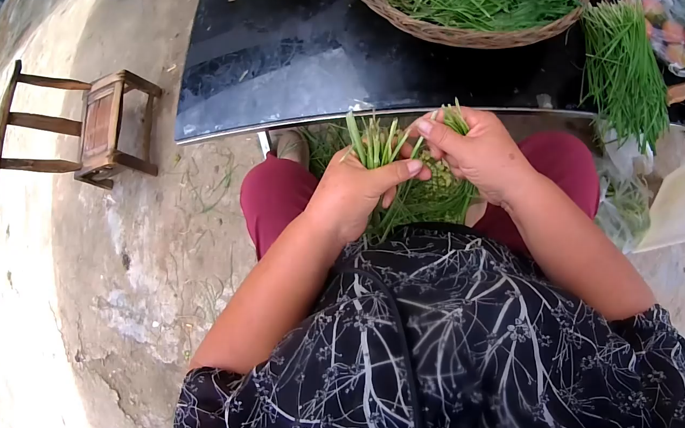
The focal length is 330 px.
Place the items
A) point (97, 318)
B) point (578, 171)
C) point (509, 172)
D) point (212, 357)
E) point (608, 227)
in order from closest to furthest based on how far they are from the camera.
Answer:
point (509, 172), point (212, 357), point (578, 171), point (608, 227), point (97, 318)

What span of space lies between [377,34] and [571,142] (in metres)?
0.361

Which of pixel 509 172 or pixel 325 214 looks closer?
pixel 509 172

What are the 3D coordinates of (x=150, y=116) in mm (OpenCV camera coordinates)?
(-807, -407, 1172)

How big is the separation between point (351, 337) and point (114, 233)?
4.608 ft

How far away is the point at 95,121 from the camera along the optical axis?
3.156 feet

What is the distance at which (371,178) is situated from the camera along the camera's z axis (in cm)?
30.1

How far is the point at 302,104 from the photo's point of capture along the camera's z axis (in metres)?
0.535

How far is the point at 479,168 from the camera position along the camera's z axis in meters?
0.269

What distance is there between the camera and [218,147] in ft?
3.538

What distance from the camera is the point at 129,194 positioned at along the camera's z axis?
1.191m

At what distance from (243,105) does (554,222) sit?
524 millimetres

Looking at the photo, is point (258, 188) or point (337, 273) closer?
point (337, 273)

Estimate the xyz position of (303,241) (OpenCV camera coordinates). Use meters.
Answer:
(-0.036, 0.024, 0.301)

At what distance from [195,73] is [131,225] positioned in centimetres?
90.7

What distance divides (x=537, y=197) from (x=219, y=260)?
103.6 centimetres

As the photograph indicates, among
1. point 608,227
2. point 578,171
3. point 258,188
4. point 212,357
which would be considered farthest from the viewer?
point 608,227

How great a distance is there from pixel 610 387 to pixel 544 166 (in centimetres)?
35.2

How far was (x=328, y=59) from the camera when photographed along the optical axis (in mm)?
523

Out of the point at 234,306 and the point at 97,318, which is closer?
the point at 234,306

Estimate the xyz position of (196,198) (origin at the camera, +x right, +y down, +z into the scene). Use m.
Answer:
(-0.531, -0.059, 1.122)

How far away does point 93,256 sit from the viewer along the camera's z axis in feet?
4.040

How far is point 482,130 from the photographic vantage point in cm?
27.4
